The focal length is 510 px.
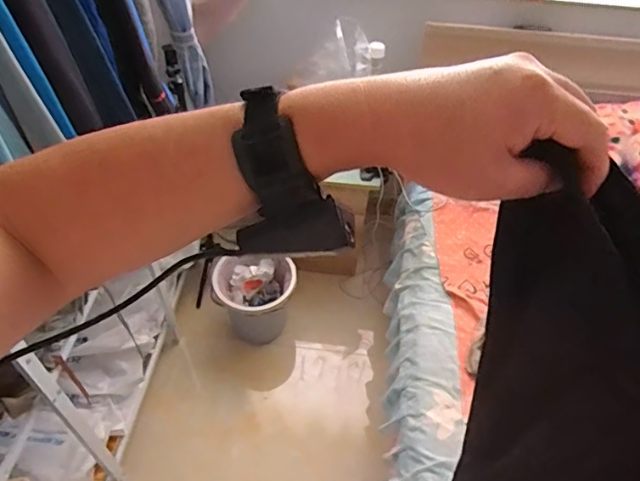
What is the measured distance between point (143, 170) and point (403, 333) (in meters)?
1.124

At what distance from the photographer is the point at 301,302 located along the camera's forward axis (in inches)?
94.39

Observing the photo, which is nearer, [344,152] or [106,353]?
[344,152]

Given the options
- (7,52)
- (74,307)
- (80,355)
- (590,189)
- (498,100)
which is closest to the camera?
(498,100)

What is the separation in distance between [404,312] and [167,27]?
3.519 ft

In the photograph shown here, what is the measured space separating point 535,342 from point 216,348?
5.460ft

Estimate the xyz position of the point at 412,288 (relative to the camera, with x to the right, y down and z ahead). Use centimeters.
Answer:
(25.9, 13.4, 141.6)

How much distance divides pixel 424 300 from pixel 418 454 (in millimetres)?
410

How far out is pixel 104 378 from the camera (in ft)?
4.584

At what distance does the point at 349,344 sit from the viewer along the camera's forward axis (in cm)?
249.5

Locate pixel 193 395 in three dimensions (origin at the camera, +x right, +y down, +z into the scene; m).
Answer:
(-0.411, 0.505, 1.654)

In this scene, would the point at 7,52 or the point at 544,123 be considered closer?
the point at 544,123

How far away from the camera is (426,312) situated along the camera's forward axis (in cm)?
133.9

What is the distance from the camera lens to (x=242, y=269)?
165.6 cm

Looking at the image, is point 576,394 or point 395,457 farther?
point 395,457

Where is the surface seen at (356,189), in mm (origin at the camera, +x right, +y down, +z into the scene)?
(116, -162, 1626)

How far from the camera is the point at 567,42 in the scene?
1.535 meters

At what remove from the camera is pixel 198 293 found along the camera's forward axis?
1838mm

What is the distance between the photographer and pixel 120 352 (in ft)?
4.619

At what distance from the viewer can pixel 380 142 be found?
0.916ft

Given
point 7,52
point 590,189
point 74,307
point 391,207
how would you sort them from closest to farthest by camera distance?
point 590,189, point 7,52, point 74,307, point 391,207

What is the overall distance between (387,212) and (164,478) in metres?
1.179

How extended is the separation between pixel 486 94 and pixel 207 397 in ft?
5.166
